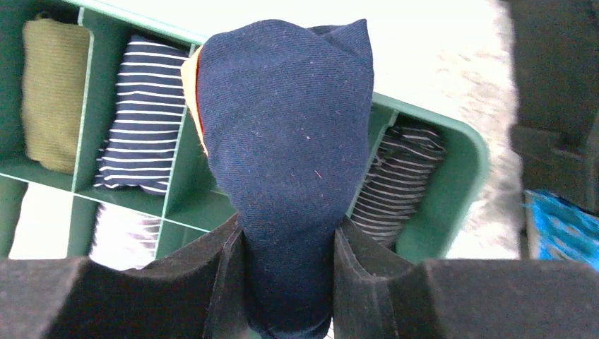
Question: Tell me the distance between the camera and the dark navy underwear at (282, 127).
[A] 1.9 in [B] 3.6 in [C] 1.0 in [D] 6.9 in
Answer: [B] 3.6 in

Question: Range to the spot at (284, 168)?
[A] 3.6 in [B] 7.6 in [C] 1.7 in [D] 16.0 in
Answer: [A] 3.6 in

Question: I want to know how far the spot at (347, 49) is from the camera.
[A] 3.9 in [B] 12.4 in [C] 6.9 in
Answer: [A] 3.9 in

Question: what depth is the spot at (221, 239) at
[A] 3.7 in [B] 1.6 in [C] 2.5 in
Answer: [A] 3.7 in

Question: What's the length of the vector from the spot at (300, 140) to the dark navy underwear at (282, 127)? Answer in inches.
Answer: 0.3 in

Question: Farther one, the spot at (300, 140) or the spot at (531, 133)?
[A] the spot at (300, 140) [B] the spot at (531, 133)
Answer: [B] the spot at (531, 133)

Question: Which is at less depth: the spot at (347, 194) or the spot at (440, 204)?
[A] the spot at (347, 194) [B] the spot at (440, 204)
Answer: [A] the spot at (347, 194)

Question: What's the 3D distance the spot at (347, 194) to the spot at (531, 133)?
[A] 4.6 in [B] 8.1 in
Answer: [B] 8.1 in

